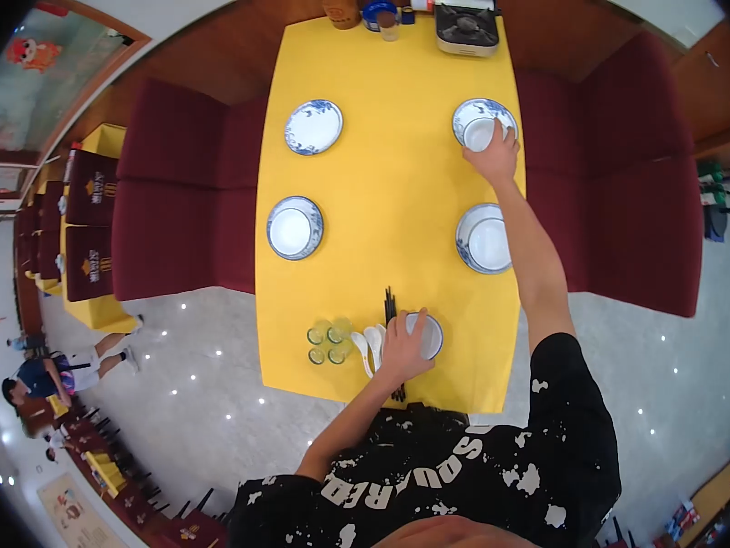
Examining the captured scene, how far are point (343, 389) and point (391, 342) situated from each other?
24.0 centimetres

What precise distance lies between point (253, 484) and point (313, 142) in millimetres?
742

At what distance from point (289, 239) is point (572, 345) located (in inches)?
23.88

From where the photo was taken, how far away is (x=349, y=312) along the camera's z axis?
2.258ft

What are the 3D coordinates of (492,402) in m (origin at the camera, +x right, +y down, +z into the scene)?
(0.331, 0.338, 0.630)

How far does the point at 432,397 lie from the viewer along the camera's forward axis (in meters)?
0.671

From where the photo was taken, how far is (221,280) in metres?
1.066

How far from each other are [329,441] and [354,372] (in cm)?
26.6

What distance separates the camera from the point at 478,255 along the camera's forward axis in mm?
575

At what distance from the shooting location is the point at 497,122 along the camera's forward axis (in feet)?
1.570

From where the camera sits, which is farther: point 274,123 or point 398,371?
point 274,123

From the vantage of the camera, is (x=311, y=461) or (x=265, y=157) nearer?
(x=311, y=461)

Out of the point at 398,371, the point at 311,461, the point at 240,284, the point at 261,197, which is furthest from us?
the point at 240,284

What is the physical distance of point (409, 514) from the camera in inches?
7.05

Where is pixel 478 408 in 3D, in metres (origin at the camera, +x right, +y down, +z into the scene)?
(0.294, 0.356, 0.639)

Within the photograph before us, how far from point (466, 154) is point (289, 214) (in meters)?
0.424

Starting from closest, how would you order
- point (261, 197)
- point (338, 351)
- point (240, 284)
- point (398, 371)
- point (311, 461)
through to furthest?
point (311, 461) < point (398, 371) < point (338, 351) < point (261, 197) < point (240, 284)

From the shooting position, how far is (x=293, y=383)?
2.452 feet

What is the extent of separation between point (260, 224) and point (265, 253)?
0.082 meters

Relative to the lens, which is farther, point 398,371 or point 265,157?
point 265,157

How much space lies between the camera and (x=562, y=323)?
0.292 metres

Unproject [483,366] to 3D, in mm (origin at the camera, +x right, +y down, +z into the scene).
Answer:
(291, 230, 631)

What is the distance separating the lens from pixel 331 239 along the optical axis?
68.4 centimetres
